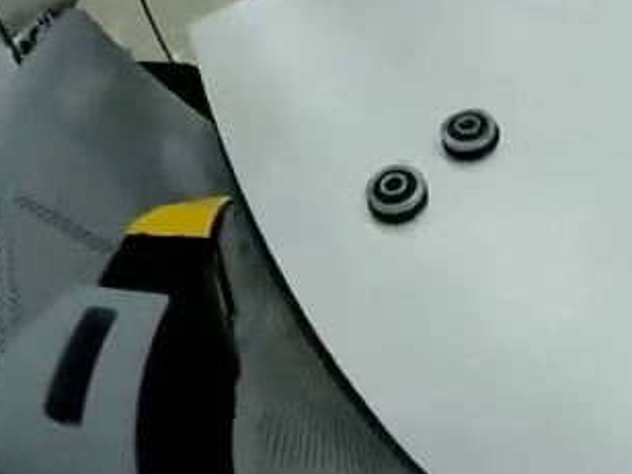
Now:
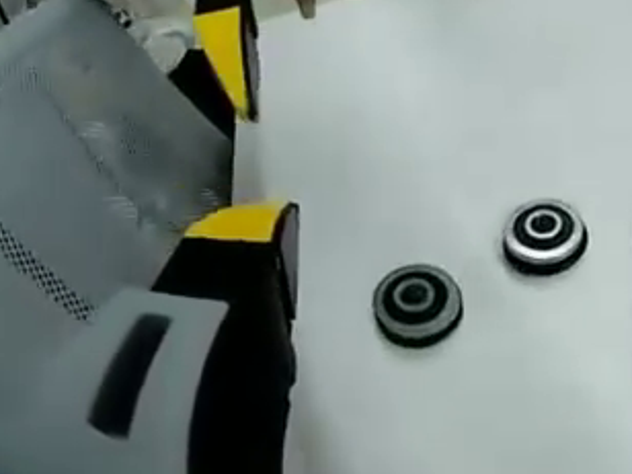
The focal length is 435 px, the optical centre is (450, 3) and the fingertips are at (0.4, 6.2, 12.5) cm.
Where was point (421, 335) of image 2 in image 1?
[401, 211]
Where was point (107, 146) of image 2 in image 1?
[123, 132]
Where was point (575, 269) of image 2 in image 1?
[494, 154]
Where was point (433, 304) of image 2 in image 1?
[407, 189]
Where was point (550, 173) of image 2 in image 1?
[465, 93]
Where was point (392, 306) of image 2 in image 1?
[379, 193]
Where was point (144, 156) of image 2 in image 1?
[149, 135]
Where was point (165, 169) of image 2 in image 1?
[166, 142]
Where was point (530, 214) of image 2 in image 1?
[458, 119]
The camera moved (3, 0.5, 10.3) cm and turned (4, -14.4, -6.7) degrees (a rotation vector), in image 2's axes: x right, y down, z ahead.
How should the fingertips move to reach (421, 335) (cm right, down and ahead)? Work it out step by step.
Match in image 1: (401, 211)
Lens distortion: too large to triangulate
Estimated depth ≈ 14.9 cm
Right of the camera ≈ -1.2 cm
Down from the camera ≈ 14.5 cm
From the fingertips = (right, down, depth) - fingertips = (-1.2, 14.5, 14.9) - (0.4, 6.2, 12.5) = (-1.6, 8.3, 2.4) cm
Between the fingers? no
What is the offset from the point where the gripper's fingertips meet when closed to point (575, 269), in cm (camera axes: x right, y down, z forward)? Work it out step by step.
Match in image 1: (494, 154)
Lens distortion: too large to triangulate
Estimated depth ≈ 18.3 cm
Right of the camera ≈ 6.3 cm
Down from the camera ≈ 13.4 cm
From the fingertips = (right, down, depth) - fingertips = (6.3, 13.4, 18.3) - (0.4, 6.2, 12.5) = (5.9, 7.2, 5.8) cm
Between the fingers? no
